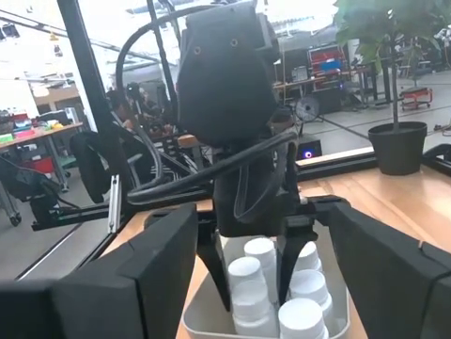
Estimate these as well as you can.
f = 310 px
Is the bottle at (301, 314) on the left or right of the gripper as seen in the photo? Right.
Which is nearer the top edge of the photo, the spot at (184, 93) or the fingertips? The spot at (184, 93).
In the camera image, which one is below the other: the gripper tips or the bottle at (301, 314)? The bottle at (301, 314).
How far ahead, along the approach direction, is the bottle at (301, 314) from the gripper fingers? 9.6 centimetres.
